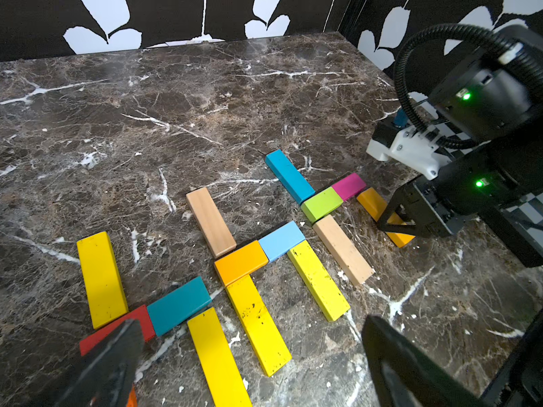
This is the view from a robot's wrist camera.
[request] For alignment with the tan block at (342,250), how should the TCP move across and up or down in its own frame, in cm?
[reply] The alignment correction needed for the tan block at (342,250) in the gripper's own frame is 12.6 cm to the right and 11.0 cm down.
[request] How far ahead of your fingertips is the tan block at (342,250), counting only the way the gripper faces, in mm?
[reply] About 181 mm, forward only.
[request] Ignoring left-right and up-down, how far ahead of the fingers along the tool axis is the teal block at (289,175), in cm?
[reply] 26.7 cm ahead.
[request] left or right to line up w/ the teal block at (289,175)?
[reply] Right, no doubt.
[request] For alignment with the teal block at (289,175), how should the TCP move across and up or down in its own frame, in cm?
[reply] Aligning the claw with the teal block at (289,175) in gripper coordinates takes 6.3 cm to the right and 4.2 cm down.
